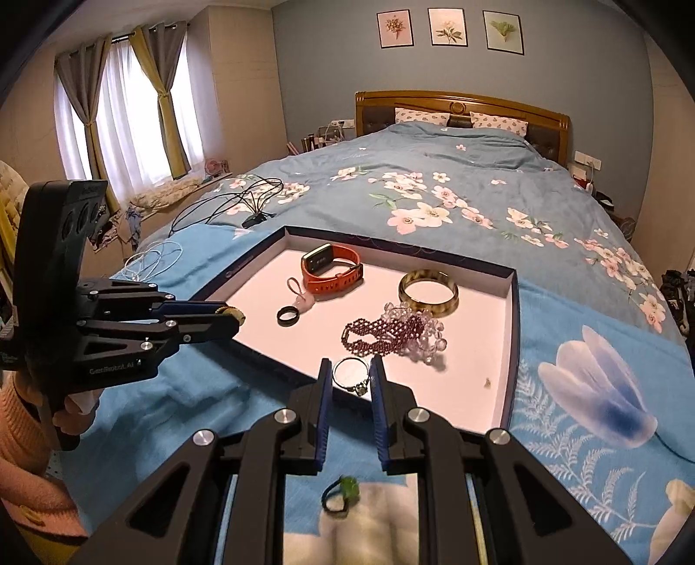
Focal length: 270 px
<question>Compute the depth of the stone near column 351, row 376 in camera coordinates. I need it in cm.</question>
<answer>About 20 centimeters</answer>
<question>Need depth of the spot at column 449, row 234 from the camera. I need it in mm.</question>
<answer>About 486 millimeters</answer>
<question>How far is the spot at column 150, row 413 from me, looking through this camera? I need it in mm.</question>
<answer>About 175 millimeters</answer>
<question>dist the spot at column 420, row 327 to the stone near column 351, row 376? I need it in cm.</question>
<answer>About 7 centimeters</answer>
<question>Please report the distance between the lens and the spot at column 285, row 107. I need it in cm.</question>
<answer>About 231 centimeters</answer>
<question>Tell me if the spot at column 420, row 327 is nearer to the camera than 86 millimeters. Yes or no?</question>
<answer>No</answer>
